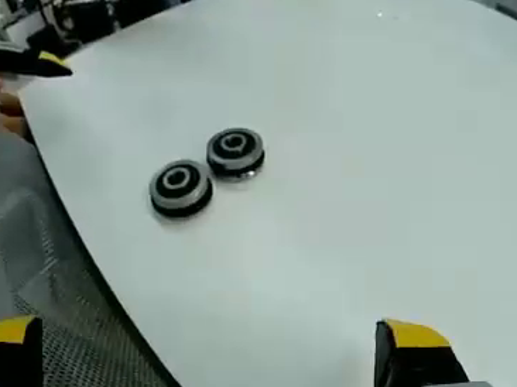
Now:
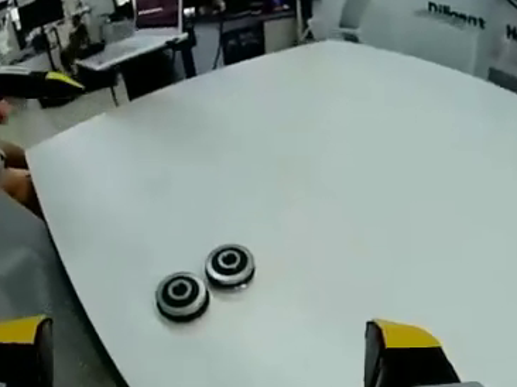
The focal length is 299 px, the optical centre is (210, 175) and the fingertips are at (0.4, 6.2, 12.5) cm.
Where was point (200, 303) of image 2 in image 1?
[201, 193]
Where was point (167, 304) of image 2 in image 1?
[162, 196]
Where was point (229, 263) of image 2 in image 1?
[234, 146]
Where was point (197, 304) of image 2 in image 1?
[196, 194]
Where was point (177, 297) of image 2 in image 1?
[173, 186]
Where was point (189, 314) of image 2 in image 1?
[188, 206]
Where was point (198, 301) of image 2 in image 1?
[198, 191]
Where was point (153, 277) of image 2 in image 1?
[147, 171]
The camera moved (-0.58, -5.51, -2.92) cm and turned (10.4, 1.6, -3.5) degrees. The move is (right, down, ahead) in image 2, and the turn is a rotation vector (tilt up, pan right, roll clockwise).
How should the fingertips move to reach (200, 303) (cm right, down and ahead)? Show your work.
Same point in image 1: (201, 193)
Lens distortion: too large to triangulate
Depth by eye: about 22.0 cm
Right of the camera: about -0.7 cm
Down from the camera: about 10.0 cm
From the fingertips = (right, down, depth) - fingertips = (-0.7, 10.0, 22.0) - (0.4, 6.2, 12.5) = (-1.1, 3.8, 9.5) cm
Would the fingertips close on that exact spot? no
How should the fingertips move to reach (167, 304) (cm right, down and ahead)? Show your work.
Same point in image 1: (162, 196)
Lens distortion: too large to triangulate
Depth by eye: about 22.1 cm
Right of the camera: about -3.4 cm
Down from the camera: about 10.3 cm
From the fingertips = (right, down, depth) - fingertips = (-3.4, 10.3, 22.1) - (0.4, 6.2, 12.5) = (-3.8, 4.1, 9.6) cm
Would the fingertips close on that exact spot? no
